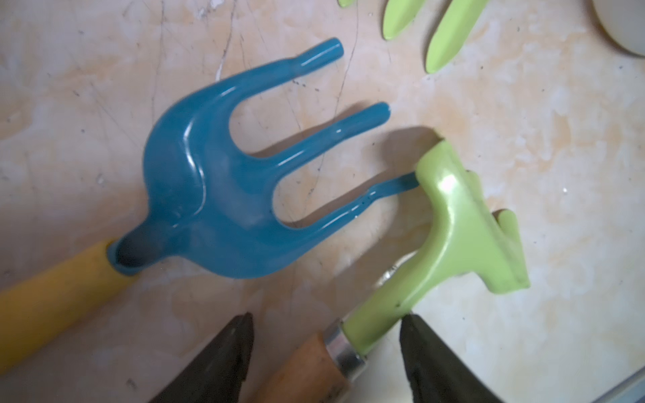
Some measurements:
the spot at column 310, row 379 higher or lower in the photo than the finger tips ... Lower.
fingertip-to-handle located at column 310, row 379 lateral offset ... 6 mm to the left.
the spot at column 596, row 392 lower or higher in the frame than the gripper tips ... Lower.
